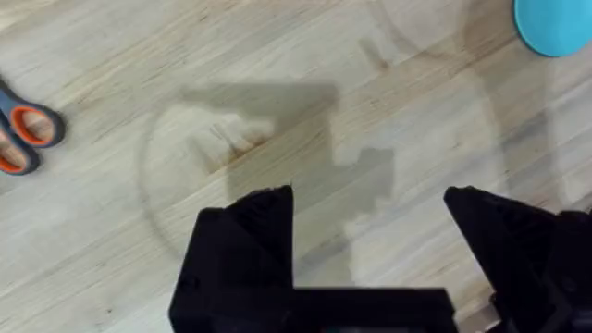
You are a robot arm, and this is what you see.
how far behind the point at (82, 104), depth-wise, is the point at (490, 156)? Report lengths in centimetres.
6.0
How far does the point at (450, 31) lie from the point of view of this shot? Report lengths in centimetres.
39.2
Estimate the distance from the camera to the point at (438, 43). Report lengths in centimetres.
39.1
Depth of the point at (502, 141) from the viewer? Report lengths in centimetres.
41.5
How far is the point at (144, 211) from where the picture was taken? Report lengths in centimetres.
37.4
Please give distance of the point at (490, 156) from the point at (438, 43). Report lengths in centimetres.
15.3
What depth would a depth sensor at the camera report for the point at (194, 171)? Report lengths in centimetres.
37.6
